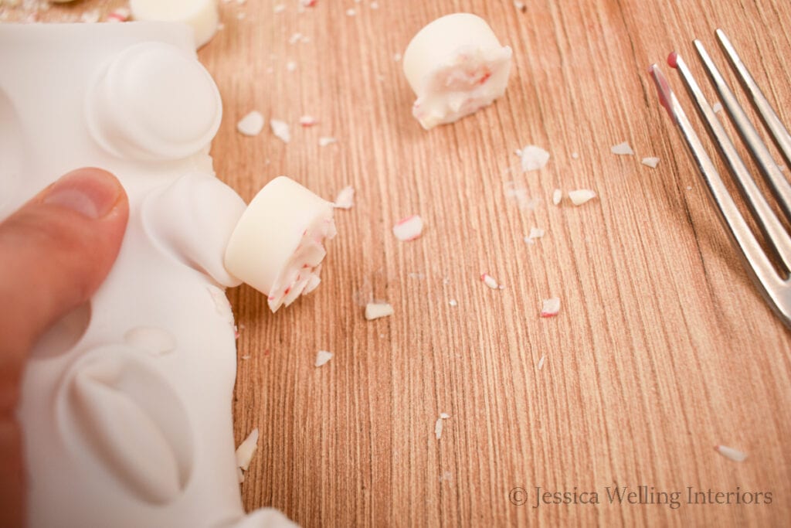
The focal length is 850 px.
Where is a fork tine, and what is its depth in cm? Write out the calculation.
Location: (720, 191)
Endpoints: (653, 65), (769, 298)
Apparent size = √((769 − 653)² + (298 − 65)²) = 260 px
Physical size ≈ 4.8 cm
Distance from the camera = focal length × physical size ÷ apparent size = 850 × 4.8 ÷ 260 = 15.7 cm
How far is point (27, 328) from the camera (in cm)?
12.9
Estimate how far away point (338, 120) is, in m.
0.18
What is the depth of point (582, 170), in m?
0.17
